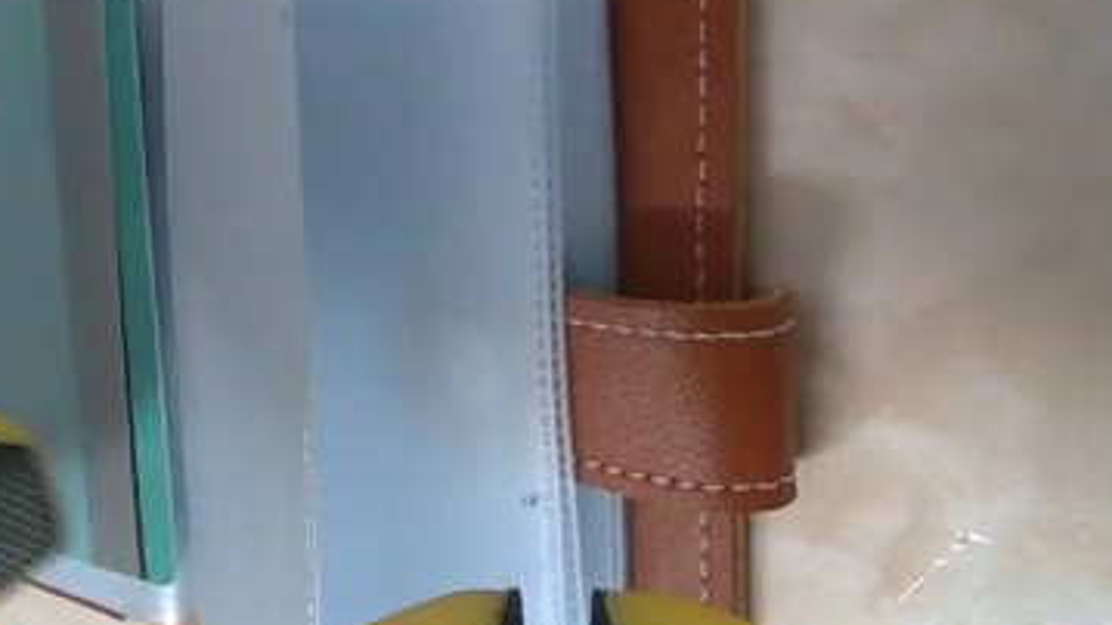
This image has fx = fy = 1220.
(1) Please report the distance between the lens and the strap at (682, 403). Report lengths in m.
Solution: 0.120m.
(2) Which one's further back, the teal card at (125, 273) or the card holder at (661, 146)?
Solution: Farther: the teal card
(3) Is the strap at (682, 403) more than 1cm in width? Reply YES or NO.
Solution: YES
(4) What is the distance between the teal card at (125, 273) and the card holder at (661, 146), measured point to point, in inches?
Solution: approx 3.1in
